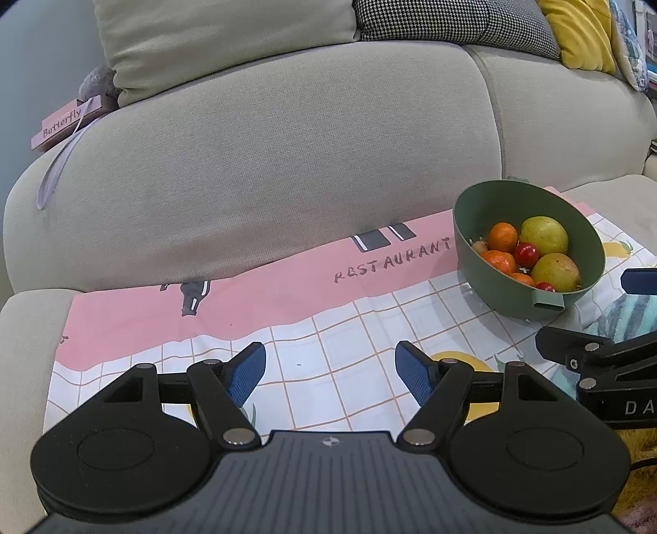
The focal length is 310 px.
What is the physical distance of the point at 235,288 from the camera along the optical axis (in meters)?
0.396

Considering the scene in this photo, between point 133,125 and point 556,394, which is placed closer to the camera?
point 556,394

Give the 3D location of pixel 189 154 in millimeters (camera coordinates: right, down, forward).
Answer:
(-193, -158, 362)

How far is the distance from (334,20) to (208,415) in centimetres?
52.2

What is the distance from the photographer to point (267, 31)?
339 millimetres

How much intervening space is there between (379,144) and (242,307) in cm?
28.8

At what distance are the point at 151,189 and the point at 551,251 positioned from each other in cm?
52.6

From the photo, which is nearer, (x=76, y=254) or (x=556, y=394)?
(x=556, y=394)

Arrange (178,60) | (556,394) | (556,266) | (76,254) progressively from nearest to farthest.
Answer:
1. (556,394)
2. (556,266)
3. (178,60)
4. (76,254)

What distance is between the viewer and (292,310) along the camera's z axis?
345mm

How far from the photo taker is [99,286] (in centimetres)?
39.3

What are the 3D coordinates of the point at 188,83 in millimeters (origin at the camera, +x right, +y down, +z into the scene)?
(-212, -278, 355)

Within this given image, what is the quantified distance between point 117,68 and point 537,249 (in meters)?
0.648

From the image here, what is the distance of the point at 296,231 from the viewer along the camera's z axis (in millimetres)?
432

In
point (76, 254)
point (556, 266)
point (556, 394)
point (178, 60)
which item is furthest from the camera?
point (76, 254)

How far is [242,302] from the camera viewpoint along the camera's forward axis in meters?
0.367

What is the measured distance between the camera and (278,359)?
29.7 cm

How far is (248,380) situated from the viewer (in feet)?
0.381

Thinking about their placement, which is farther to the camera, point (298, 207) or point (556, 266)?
point (298, 207)

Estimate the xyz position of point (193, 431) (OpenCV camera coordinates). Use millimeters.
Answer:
(-32, 37, 58)

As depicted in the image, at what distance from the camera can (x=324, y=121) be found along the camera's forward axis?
0.383 metres

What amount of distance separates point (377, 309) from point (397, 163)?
0.732ft

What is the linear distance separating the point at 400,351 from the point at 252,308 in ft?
0.838
